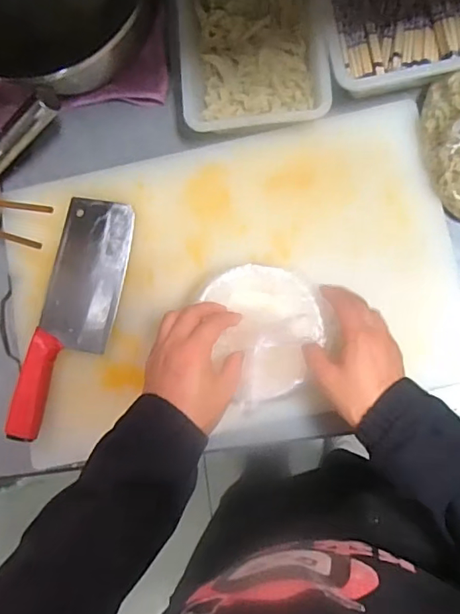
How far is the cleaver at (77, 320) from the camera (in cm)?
62.4
